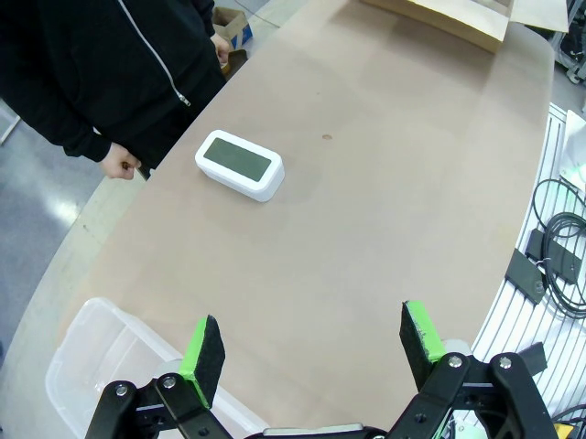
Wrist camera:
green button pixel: can't see any green button
farther target (point <204, 78>, point <242, 192>): point <204, 78>
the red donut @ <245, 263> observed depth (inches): no red donut in this image
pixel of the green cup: not in this picture
bare clock pixel: <239, 165>
